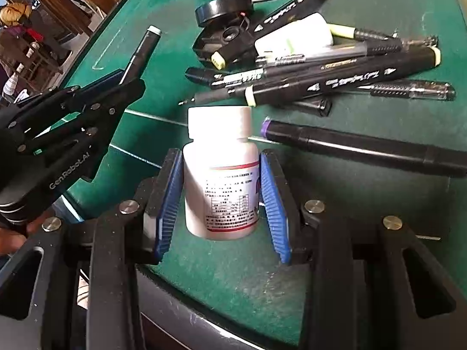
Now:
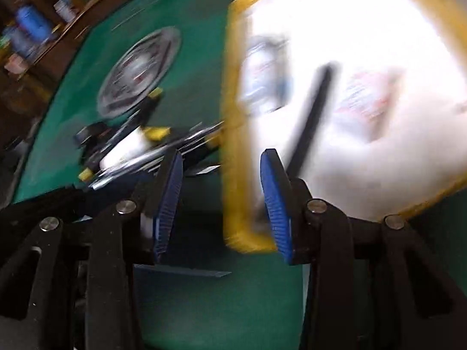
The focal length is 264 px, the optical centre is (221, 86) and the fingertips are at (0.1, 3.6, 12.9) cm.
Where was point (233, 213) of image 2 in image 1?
out of view
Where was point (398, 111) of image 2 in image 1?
out of view
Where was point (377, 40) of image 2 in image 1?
out of view
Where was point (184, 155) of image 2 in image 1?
[395, 65]
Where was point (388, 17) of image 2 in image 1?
out of view
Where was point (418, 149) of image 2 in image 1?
out of view
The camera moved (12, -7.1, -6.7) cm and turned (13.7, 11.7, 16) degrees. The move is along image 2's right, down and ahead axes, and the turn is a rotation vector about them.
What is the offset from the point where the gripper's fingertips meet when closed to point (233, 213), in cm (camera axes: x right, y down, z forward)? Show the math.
Same point in image 1: out of view, so can't triangulate
Depth ~ 16.1 cm
Right of the camera ~ 0.8 cm
Down from the camera ~ 8.5 cm
From the fingertips = (right, down, depth) - fingertips = (0.8, 8.5, 16.1) - (0.1, 3.6, 12.9) = (0.7, 4.9, 3.2) cm
If I closed now, would that point be between the fingertips? no
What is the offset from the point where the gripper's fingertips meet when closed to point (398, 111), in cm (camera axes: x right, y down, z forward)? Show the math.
Same point in image 1: out of view, so can't triangulate
Depth ~ 15.9 cm
Right of the camera ~ 12.7 cm
Down from the camera ~ 1.8 cm
From the fingertips = (right, down, depth) - fingertips = (12.7, 1.8, 15.9) - (0.1, 3.6, 12.9) = (12.6, -1.8, 3.0) cm
If I closed now, would that point be between the fingertips? no
